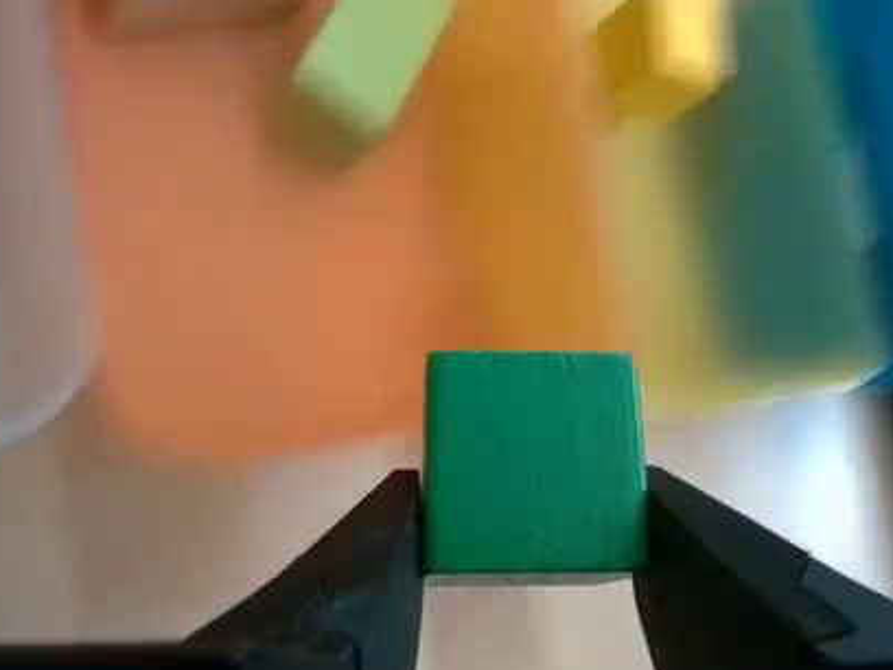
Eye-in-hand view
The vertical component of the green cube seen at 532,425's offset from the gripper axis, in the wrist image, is two centimetres up.
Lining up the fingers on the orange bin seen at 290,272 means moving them six centimetres to the left and two centimetres up.
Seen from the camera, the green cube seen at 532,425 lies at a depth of nine centimetres.
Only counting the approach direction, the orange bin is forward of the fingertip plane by twelve centimetres.
